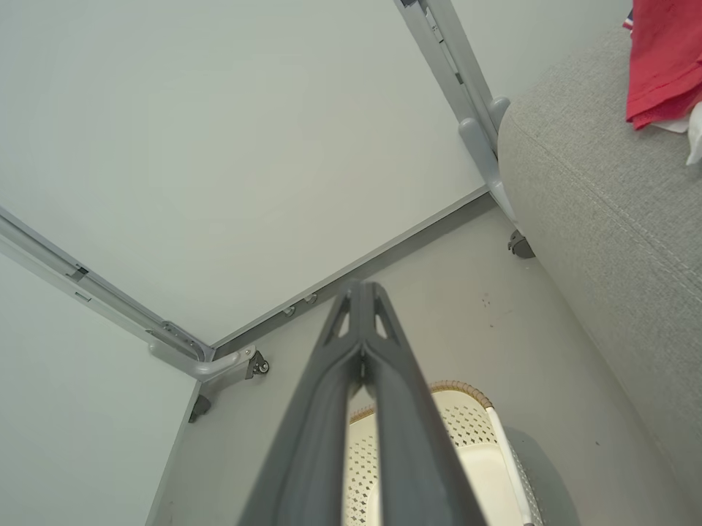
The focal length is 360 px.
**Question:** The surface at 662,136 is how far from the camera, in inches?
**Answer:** 10.0

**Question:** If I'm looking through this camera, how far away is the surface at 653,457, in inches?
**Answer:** 16.0

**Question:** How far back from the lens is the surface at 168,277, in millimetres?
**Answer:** 963

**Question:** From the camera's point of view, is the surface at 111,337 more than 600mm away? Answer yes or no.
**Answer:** yes

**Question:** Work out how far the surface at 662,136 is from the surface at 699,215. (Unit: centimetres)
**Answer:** 7.7

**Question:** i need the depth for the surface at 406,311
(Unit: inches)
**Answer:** 31.9

